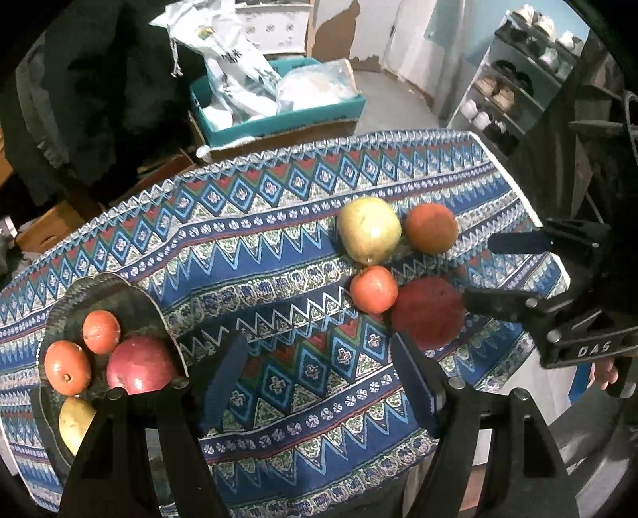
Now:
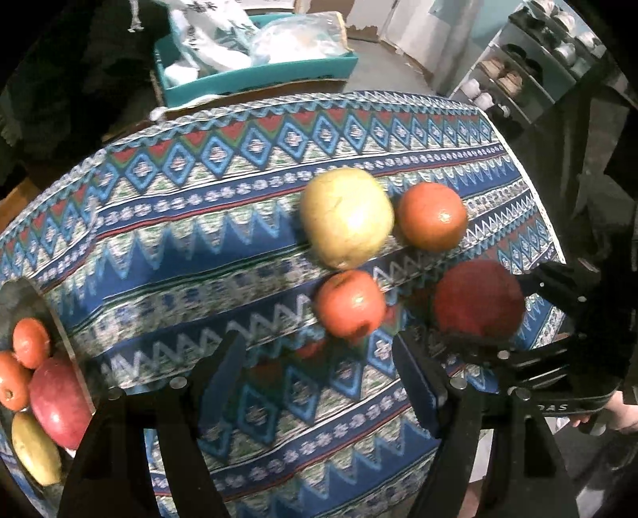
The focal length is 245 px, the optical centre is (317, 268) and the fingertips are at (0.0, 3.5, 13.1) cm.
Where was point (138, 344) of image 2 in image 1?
[221, 321]
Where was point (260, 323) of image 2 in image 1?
[313, 306]
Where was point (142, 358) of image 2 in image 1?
[224, 331]
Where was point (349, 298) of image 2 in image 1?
[374, 289]
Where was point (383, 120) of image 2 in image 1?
[391, 156]
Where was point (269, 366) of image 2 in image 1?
[320, 337]
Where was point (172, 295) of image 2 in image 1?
[248, 286]
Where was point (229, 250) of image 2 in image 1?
[287, 256]
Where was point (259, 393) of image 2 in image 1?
[314, 356]
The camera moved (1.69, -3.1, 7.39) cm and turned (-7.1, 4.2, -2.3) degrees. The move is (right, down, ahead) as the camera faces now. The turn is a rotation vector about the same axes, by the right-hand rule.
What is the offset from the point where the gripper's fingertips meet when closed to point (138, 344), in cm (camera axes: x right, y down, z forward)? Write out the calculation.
In image 1: (221, 321)
Lens distortion: too large to triangulate
Depth ≈ 12.1 cm
Right of the camera ≈ -11.5 cm
Down from the camera ≈ 4.9 cm
Offset = (right, down, depth) - fingertips = (-11.5, 4.9, 12.1) - (0.0, 3.5, 13.1) = (-11.5, 1.4, -1.0) cm
Would closing now pinch that exact spot? no
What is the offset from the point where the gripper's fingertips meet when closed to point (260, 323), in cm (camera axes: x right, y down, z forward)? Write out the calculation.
In image 1: (313, 306)
Lens distortion: small
Corrected for the turn = (313, 306) rotated by (7.1, -4.2, 2.3) degrees = (294, 275)
Shift in y = 275 - 323 = -48 px
Pixels from centre = 275 - 268 = 7 px
Depth = (focal length × move down - pixels from centre × move ahead) / shift = (245 × (-3.1) - 7 × 7.39) / (-48) = (-759.5 - 51.73) / (-48) = -811.23 / (-48) = 16.9 cm
Right of the camera ≈ -4.1 cm
Down from the camera ≈ 3.9 cm
Offset = (right, down, depth) - fingertips = (-4.1, 3.9, 16.9) - (0.0, 3.5, 13.1) = (-4.1, 0.4, 3.8) cm
Would closing now pinch that exact spot? no
